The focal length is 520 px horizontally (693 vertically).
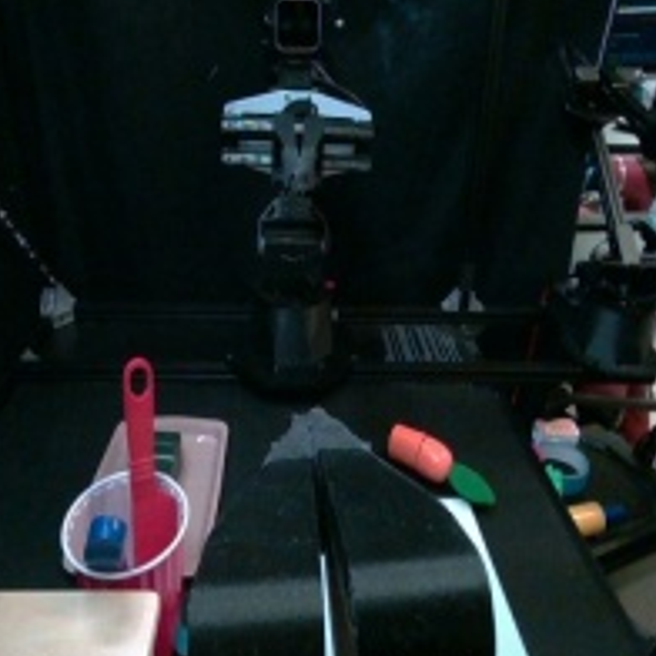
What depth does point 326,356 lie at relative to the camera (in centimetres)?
72.4

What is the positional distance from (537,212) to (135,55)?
25.97 inches

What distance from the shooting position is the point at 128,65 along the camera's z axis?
2.544 feet

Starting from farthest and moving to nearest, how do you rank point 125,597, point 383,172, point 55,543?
1. point 383,172
2. point 55,543
3. point 125,597

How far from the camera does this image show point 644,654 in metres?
0.424

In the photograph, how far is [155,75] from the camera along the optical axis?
78.2 cm

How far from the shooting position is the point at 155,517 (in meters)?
0.403

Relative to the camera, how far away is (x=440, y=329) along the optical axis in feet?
2.771

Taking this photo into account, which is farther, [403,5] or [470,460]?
[403,5]

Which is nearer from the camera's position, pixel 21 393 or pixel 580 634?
pixel 580 634

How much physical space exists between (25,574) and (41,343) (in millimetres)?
394

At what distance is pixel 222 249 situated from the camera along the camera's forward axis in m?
0.863

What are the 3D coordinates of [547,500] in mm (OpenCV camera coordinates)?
(236, 140, 562)

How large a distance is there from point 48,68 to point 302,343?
1.642 feet

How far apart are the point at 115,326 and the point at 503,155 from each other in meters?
0.671

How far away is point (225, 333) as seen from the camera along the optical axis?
0.836 m

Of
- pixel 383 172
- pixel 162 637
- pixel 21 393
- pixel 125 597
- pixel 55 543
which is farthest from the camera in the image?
pixel 383 172

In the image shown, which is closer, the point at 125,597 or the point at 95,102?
the point at 125,597

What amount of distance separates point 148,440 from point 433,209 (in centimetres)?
60.1

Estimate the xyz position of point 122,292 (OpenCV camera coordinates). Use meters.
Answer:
(-0.356, -0.045, 0.876)

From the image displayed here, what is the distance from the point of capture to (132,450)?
0.387 meters

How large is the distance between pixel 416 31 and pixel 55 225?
2.006 ft

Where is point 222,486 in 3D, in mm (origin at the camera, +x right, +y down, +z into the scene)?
(-119, 135, 573)
